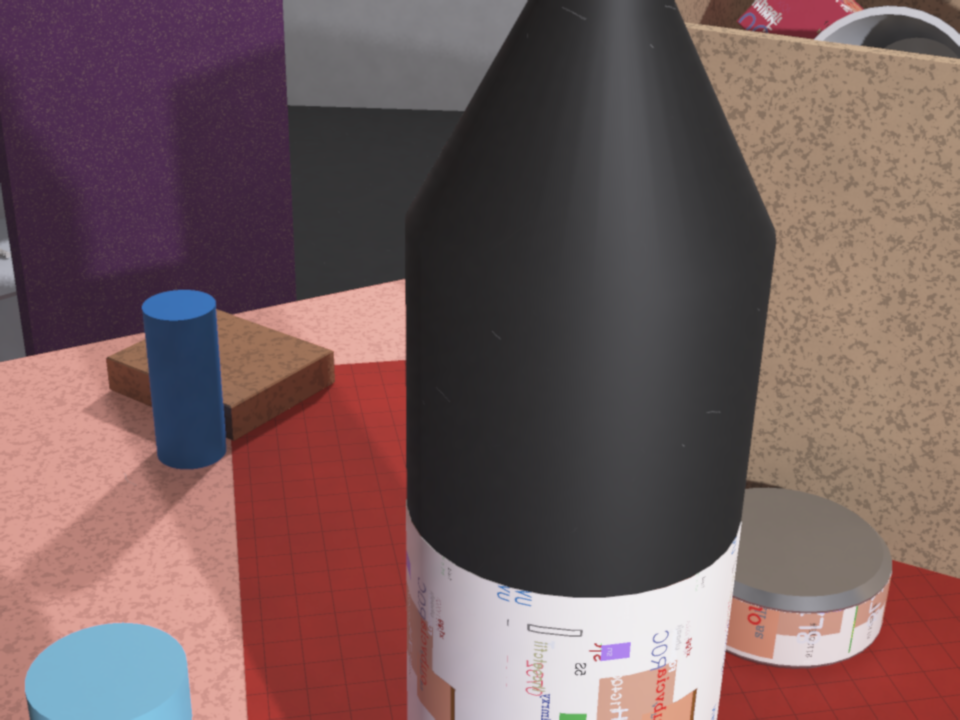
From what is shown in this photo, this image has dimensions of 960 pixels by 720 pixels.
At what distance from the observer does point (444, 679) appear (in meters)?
0.355

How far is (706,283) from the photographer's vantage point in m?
0.296

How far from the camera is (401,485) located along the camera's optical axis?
0.655m

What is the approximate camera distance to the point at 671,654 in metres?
0.341

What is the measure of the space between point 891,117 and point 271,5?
1355 millimetres

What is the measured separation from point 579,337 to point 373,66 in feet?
12.366

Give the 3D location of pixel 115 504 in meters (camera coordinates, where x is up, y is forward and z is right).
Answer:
(-0.067, 0.637, -0.168)

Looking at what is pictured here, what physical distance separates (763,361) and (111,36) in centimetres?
128.6

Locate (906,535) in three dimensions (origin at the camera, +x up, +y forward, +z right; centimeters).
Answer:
(-7.6, 60.1, 18.6)

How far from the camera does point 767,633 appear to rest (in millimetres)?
531

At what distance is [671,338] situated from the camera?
297 mm

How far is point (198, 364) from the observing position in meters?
0.642

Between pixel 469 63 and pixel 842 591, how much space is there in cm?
353.9

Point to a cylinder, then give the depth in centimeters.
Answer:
[185, 378], 64.2 centimeters

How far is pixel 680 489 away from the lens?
31.8 centimetres

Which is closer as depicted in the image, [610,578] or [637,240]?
[637,240]

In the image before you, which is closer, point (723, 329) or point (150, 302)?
point (723, 329)

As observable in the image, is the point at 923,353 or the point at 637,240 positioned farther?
the point at 923,353
